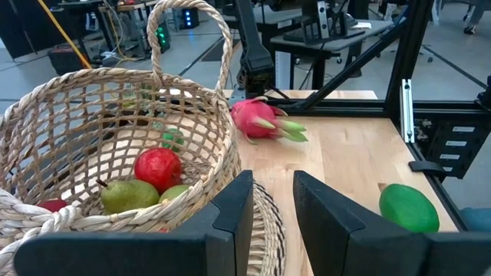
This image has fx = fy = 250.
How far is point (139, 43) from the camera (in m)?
3.94
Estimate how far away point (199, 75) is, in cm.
328.4
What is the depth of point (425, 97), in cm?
248.3
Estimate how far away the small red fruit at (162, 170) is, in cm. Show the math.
Real size ≈ 8.1 cm
Endpoints: (139, 155), (180, 181)
Apparent size = √((180 − 139)² + (181 − 155)²) = 49 px
Depth = focal length × real size ÷ apparent size = 250 × 8.1 ÷ 49 = 41.3 cm
